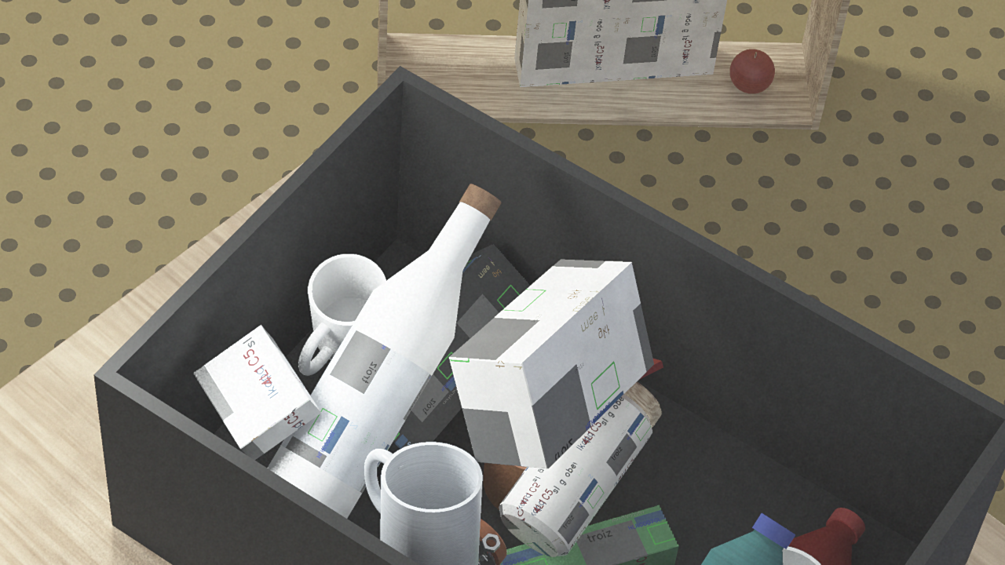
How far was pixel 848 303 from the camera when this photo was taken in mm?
3445

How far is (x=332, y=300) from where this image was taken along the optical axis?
2.14 m

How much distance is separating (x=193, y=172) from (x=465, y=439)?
4.752 feet

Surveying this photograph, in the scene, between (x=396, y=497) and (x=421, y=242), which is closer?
(x=396, y=497)

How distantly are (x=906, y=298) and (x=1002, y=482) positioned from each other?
314 millimetres

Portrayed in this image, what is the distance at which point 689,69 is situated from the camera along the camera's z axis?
11.994ft

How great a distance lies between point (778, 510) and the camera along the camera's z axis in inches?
83.91

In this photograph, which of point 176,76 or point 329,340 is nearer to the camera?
point 329,340

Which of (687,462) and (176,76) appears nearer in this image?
(687,462)

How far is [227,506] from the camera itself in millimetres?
1927

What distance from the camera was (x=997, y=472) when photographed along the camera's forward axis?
1.96m

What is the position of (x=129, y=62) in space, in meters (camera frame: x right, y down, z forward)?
(-0.542, -0.321, 3.633)

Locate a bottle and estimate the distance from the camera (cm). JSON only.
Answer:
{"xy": [384, 364], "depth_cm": 198.5}

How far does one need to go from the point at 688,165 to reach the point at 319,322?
1.58 metres

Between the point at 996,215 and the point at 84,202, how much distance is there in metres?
1.29

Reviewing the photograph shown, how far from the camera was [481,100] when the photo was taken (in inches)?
142.33

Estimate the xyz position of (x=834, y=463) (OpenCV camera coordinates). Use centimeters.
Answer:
(28.1, 15.3, 211.2)

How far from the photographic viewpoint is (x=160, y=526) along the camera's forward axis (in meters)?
2.03
